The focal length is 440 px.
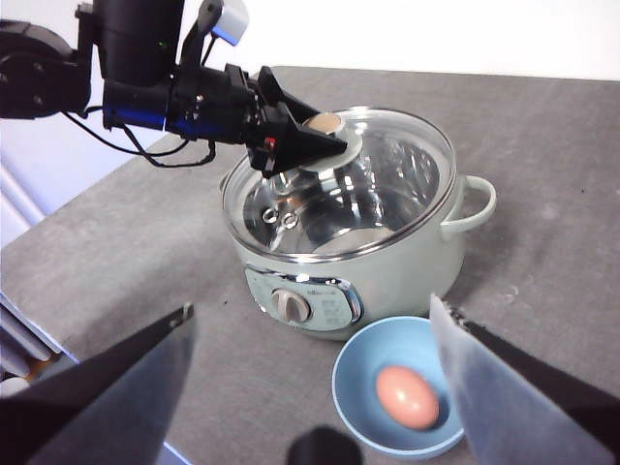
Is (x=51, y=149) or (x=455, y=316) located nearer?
(x=455, y=316)

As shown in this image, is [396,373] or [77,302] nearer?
[396,373]

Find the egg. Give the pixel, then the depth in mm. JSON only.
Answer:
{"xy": [407, 397], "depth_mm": 356}

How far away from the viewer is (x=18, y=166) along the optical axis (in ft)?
4.316

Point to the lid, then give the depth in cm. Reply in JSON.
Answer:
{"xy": [387, 185], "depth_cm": 51.7}

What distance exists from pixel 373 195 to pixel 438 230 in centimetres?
15.7

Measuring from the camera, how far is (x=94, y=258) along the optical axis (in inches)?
26.51

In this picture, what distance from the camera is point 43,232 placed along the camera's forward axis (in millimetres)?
764

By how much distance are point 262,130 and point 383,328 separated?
205mm

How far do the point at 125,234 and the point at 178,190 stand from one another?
12.0cm

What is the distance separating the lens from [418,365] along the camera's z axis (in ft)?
1.313

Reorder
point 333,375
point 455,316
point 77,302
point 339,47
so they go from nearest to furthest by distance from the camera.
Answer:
point 455,316 < point 333,375 < point 77,302 < point 339,47

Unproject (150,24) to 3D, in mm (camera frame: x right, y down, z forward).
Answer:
(-117, -145, 307)

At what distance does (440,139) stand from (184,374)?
1.251ft

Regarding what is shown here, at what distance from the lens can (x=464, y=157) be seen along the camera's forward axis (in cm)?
63.7

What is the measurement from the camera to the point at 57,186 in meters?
1.418

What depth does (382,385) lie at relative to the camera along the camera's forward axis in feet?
1.228

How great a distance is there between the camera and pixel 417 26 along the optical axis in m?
0.824

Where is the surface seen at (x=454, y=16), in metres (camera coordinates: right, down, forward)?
(0.240, -0.376, 0.770)
